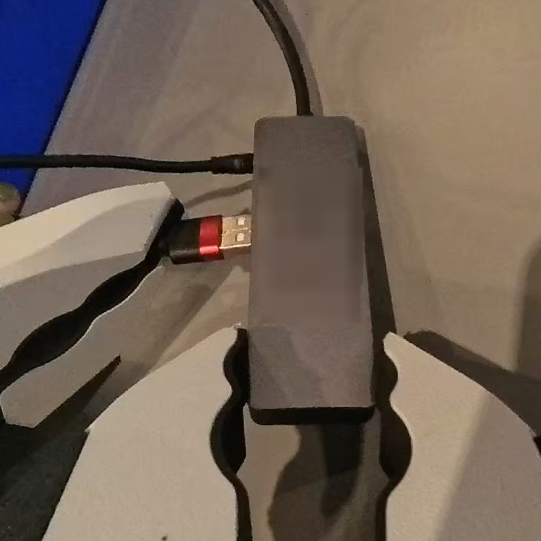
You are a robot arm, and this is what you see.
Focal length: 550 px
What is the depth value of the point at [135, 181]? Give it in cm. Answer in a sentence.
Looking through the camera, the point at [135, 181] is about 27.5cm away.
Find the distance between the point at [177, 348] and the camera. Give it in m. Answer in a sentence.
The camera is separated from the point at [177, 348] by 0.212m.
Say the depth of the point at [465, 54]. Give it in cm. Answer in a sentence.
Relative to the camera, the point at [465, 54] sits at a depth of 17.9cm.
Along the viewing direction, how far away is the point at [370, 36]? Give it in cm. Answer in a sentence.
The distance from the camera to the point at [370, 36] is 20.8cm.
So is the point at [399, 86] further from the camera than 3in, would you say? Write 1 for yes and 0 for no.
1
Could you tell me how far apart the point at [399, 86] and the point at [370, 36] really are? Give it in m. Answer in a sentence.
Measured in 3D, the distance from the point at [399, 86] to the point at [370, 36] is 0.028m.
